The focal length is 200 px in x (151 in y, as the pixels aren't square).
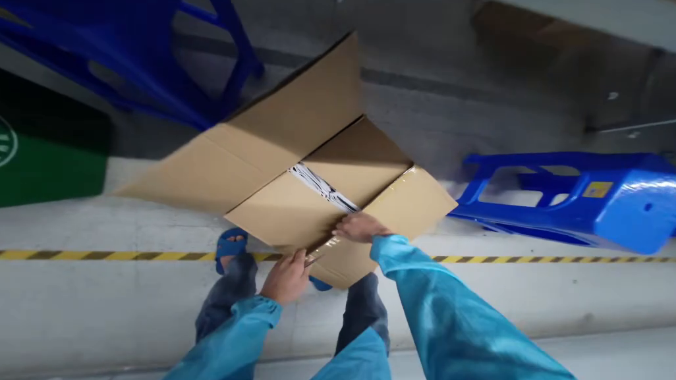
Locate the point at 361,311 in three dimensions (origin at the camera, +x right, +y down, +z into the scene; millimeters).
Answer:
(64, 444, 534)

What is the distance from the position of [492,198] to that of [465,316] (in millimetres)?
954

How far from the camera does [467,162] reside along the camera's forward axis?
0.887 meters

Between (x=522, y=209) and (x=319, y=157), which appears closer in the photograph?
(x=319, y=157)

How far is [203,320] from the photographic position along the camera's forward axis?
1.280 feet

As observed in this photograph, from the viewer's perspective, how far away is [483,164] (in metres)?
0.843

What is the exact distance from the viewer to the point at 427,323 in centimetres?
23.3

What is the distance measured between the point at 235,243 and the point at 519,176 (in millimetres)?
1279

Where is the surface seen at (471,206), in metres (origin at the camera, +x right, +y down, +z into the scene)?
(0.498, 0.083, 0.786)

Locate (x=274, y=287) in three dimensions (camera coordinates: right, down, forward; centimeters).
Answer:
(-10.9, 22.0, 32.5)

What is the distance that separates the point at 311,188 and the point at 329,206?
0.087 m

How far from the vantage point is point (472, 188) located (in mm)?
822

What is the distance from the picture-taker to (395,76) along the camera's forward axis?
0.818m

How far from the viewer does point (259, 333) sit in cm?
25.0

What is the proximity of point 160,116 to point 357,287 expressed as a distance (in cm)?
87.4

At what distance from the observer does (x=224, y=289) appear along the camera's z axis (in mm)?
442

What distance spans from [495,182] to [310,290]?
106.9 cm

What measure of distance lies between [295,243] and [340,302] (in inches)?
23.31

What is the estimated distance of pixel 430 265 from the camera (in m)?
0.303
